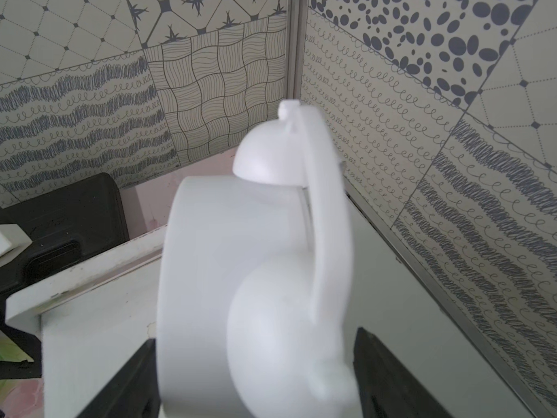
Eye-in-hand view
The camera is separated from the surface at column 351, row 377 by 2.5 inches.
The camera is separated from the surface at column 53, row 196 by 20.3 inches.
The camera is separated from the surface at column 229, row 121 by 27.2 inches.
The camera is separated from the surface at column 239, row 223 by 3.1 inches.
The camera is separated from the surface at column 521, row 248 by 14.9 inches.
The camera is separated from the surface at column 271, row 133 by 3.2 inches.
